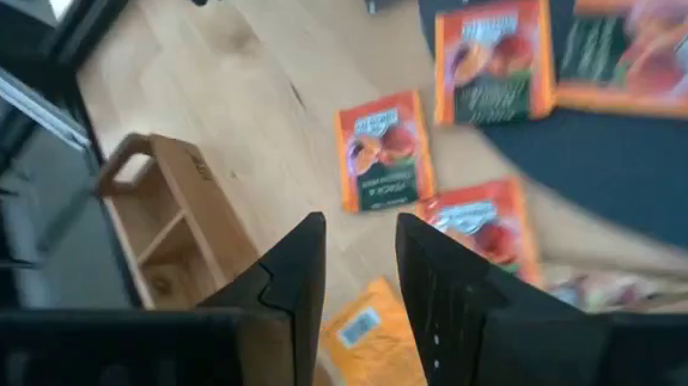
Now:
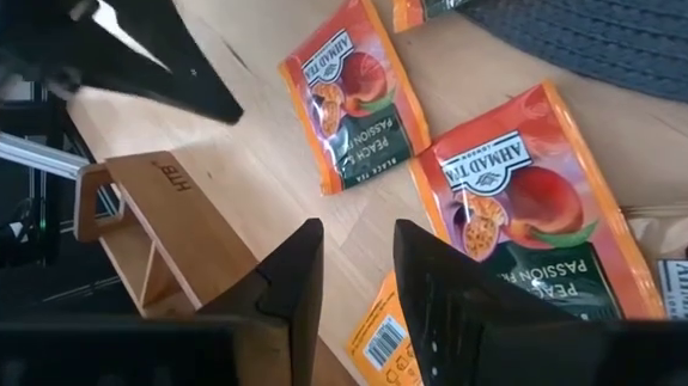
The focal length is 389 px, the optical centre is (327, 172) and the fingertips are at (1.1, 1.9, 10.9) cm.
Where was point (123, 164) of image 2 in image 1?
[164, 143]
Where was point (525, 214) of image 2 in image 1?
[485, 248]
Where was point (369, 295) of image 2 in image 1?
[353, 293]
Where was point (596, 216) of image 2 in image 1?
[524, 258]
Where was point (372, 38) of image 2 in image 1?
[413, 120]
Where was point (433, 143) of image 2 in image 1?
[435, 195]
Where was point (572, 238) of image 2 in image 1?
[509, 266]
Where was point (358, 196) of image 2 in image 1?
[368, 218]
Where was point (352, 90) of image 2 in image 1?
[388, 147]
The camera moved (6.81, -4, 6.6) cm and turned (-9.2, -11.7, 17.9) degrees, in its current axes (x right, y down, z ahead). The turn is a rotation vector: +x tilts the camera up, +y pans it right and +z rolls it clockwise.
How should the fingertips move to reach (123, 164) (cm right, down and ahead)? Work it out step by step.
Same point in image 1: (164, 143)
Lens distortion: small
With the camera's turn undone = (164, 143) rotated by (9.2, 11.7, -17.9) degrees = (238, 121)
Shift in x = 238 - 123 = 115 px
Pixels from centre = 238 - 327 = -89 px
Depth = (focal length * move right - pixels from centre * move ahead) / shift = (389 * 6.81 - (-89) * 6.6) / 115 = (2649.09 - (-587.4)) / 115 = 3236.49 / 115 = 28.1 cm
Right of the camera = (x - centre x) * depth / focal length = (123 - 327) * 28.1 / 389 = -14.7 cm
Down from the camera = (y - centre y) * depth / focal length = (164 - 172) * 28.1 / 389 = -0.6 cm
From the fingertips = (right, down, depth) - fingertips = (-14.7, -0.6, 28.1) - (1.1, 1.9, 10.9) = (-15.8, -2.5, 17.2) cm
If I closed now, would that point be between the fingertips? no
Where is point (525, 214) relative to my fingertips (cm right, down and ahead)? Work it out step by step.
Same point in image 1: (485, 248)
Lens distortion: small
With the camera's turn undone = (485, 248) rotated by (9.2, 11.7, -17.9) degrees = (593, 120)
Shift in y = 120 - 214 = -94 px
Pixels from centre = 120 - 172 = -52 px
Depth = (focal length * move down - pixels from centre * move ahead) / shift = (389 * (-4) - (-52) * 6.6) / (-94) = (-1556 - (-343.2)) / (-94) = -1212.8 / (-94) = 12.9 cm
Right of the camera = (x - centre x) * depth / focal length = (525 - 327) * 12.9 / 389 = 6.6 cm
Down from the camera = (y - centre y) * depth / focal length = (214 - 172) * 12.9 / 389 = 1.4 cm
From the fingertips = (right, down, depth) - fingertips = (6.6, 1.4, 12.9) - (1.1, 1.9, 10.9) = (5.5, -0.5, 2.0) cm
If I closed now, would that point be between the fingertips? no
